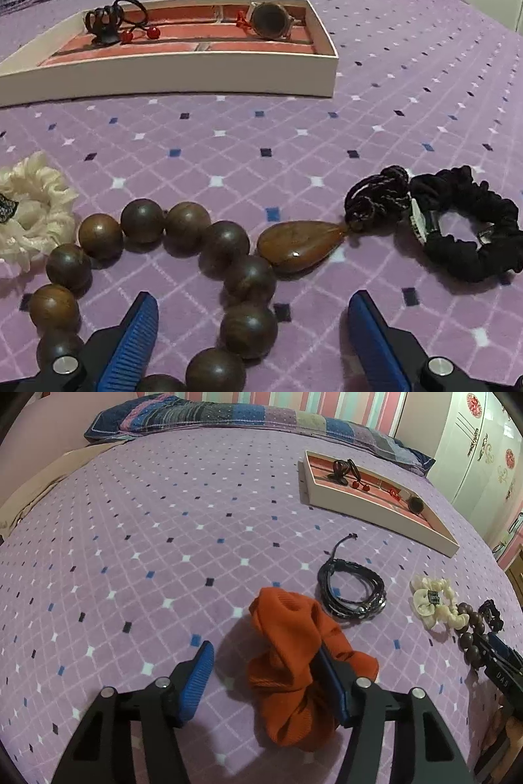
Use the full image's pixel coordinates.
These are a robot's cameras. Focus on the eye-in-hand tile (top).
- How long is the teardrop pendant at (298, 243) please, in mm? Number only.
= 36
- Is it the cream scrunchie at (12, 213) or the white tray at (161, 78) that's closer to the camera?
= cream scrunchie
